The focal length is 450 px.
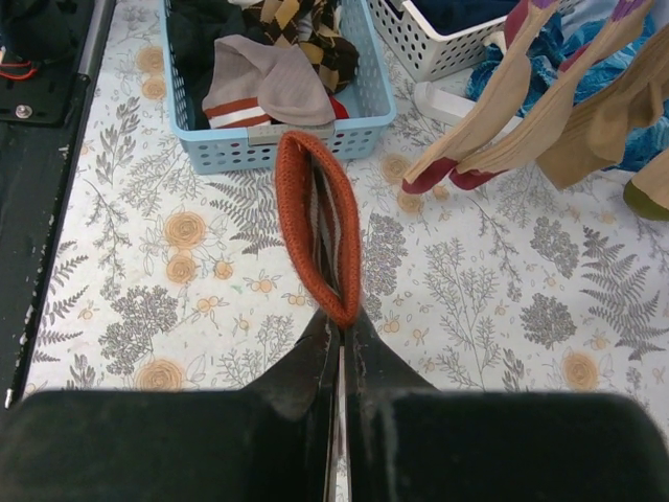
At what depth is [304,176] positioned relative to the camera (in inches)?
5.38

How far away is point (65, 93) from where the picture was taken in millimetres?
479

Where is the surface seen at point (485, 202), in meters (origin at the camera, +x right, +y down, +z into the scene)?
(0.174, -0.056, 0.515)

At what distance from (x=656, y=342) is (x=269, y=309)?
1.384ft

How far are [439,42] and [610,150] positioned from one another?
0.686 feet

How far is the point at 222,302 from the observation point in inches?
17.07

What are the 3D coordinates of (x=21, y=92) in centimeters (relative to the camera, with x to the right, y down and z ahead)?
(-32.3, -16.4, 47.2)

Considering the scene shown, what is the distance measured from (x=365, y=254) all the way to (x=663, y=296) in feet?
1.15

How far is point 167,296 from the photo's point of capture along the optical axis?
16.86 inches

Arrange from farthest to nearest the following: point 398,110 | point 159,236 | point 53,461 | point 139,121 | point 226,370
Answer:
point 398,110 → point 139,121 → point 159,236 → point 226,370 → point 53,461

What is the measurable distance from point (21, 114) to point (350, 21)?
0.36 m

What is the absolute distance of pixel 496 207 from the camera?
0.52 meters

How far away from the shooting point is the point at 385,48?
0.58m

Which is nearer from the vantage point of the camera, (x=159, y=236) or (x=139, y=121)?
(x=159, y=236)

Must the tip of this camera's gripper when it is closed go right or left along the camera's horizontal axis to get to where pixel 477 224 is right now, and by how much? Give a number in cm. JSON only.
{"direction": "right", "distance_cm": 15.7}

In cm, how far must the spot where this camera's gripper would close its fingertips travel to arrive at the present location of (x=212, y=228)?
33.7

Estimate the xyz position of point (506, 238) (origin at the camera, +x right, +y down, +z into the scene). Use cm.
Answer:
(19.3, -1.3, 50.2)

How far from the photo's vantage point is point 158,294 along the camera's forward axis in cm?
42.8

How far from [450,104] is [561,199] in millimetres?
175

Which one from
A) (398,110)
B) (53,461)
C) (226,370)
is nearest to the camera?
(53,461)

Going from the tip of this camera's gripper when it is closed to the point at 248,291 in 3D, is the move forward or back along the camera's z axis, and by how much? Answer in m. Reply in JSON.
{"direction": "forward", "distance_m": 0.292}

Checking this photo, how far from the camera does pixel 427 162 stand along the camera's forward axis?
0.36 m

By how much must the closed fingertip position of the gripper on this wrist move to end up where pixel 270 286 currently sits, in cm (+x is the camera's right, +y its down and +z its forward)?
(-6.6, 1.4, 29.7)

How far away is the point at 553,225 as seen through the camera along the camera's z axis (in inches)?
20.36

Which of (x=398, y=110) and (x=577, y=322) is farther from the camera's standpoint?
(x=398, y=110)

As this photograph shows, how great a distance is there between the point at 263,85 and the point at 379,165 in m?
0.16
